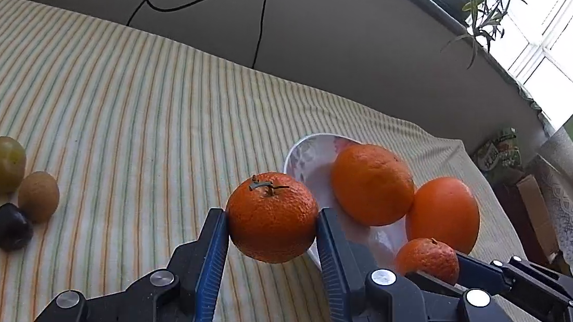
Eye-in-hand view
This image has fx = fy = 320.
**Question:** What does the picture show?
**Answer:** A black gripper holds an orange citrus fruit over a striped cloth, with more orange fruits on and around a plate and some small round items at the left edge.

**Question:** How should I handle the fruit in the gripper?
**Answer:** Hold it gently but securely so the peel isn't crushed and it doesn't slip.

**Question:** how far the floral plate at 300,154 from the stemmed mandarin at 271,218
Answer in a sentence.
**Answer:** The floral plate at 300,154 and the stemmed mandarin at 271,218 are 143 millimetres apart.

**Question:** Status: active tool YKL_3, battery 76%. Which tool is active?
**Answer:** The active tool is YKL_3.

**Question:** Determine the physical width of the stemmed mandarin at 271,218. Answer in a sentence.
**Answer:** A gripper closing on the stemmed mandarin at 271,218 needs an opening of about 33 millimetres.

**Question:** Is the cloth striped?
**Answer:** Yes, the cloth has thin coloured stripes.

